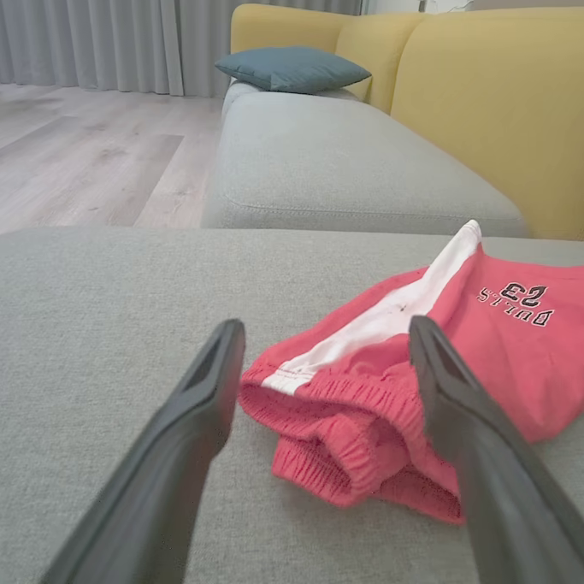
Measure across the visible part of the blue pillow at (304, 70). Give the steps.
True span: about 60.1 cm
Edges: (221, 70), (366, 70)
Span in pixels = 366 - 221 = 145 px
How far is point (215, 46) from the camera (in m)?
3.258
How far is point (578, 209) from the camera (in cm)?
69.1
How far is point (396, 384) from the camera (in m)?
0.187
